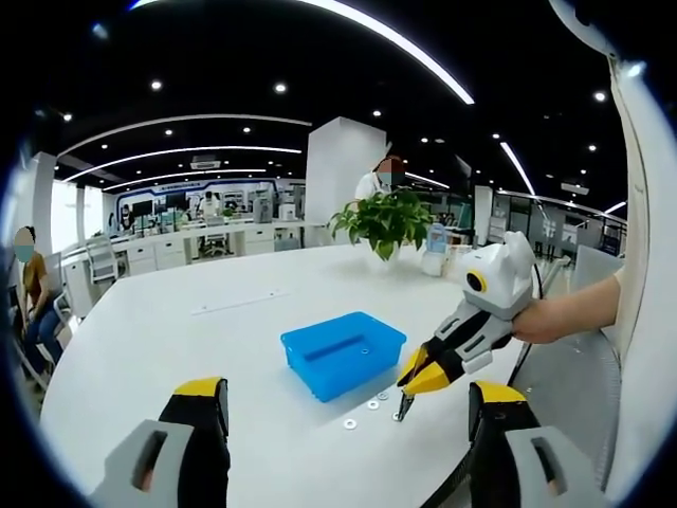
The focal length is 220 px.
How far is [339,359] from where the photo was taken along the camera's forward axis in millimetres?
355

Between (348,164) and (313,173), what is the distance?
2.424 feet

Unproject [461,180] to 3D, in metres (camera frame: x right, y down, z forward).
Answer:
(1.030, -0.876, 1.760)

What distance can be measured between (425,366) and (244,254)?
2.802 meters

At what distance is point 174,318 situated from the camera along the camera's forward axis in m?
0.420

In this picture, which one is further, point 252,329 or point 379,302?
point 379,302

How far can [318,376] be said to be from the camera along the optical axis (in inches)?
9.79

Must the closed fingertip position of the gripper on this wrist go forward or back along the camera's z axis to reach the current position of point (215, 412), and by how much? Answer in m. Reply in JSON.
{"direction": "back", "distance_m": 0.051}

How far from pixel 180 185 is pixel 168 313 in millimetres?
5945

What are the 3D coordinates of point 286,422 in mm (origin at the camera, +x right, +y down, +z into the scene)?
(-80, 183, 223)

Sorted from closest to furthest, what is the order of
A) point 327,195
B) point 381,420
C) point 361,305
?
point 381,420 → point 361,305 → point 327,195

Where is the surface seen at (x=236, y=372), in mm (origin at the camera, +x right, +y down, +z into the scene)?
(-183, 156, 299)

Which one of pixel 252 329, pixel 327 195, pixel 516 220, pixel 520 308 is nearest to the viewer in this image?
pixel 520 308

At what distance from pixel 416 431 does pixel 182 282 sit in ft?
2.796

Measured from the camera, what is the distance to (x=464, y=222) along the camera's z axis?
1.897 meters

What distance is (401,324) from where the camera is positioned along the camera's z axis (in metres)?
0.481

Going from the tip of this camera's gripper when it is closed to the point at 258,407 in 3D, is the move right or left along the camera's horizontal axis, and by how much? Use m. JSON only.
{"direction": "left", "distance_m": 0.126}

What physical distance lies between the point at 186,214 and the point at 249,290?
5.128 metres

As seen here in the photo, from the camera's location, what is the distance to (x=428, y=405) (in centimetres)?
25.6

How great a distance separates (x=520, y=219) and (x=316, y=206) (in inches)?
189.22

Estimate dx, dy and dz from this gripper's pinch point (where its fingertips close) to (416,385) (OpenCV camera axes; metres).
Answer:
(0.062, 0.053, 0.082)

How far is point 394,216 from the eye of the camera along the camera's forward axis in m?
0.755

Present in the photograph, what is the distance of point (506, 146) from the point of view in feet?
7.955

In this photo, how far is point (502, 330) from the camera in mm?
179

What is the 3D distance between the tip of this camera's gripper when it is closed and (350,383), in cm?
19.1

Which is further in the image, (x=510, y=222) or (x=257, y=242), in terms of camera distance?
(x=510, y=222)

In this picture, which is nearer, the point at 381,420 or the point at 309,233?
the point at 381,420
